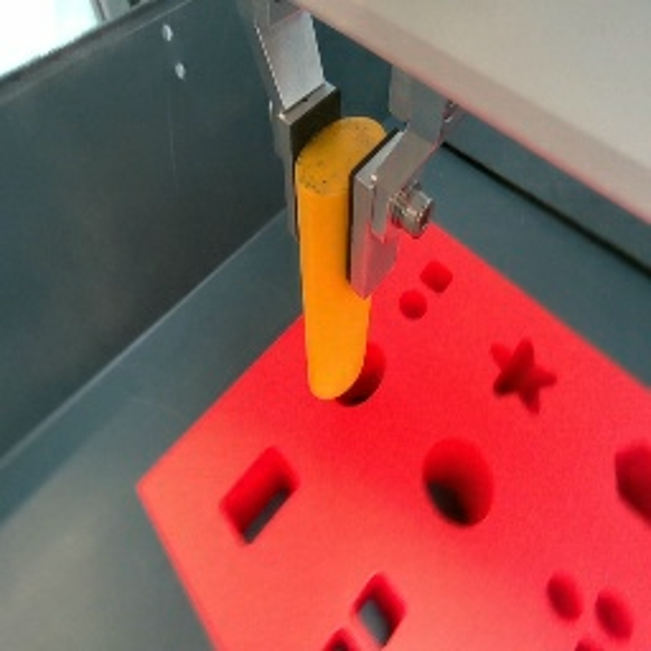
If you stretched a string from the spot at pixel <212, 102> straight to the spot at pixel <331, 418>, how long would it be, in cm? Use a full sentence. Answer: The distance of the spot at pixel <212, 102> from the spot at pixel <331, 418> is about 20.1 cm.
Which is nearer in depth, the spot at pixel <311, 502> or the spot at pixel <456, 619>? Use a full sentence. Answer: Comparing the spot at pixel <311, 502> and the spot at pixel <456, 619>, the smaller distance from the camera belongs to the spot at pixel <456, 619>.
What's the range from the camera to the spot at pixel <344, 471>, in cm? Use a full sentence. Answer: From the viewpoint of this photo, the spot at pixel <344, 471> is 20.6 cm away.
Please identify which of the spot at pixel <212, 102> and the spot at pixel <265, 390> is nearest the camera. Use a full sentence. Answer: Measured from the camera, the closer of the spot at pixel <212, 102> and the spot at pixel <265, 390> is the spot at pixel <265, 390>.
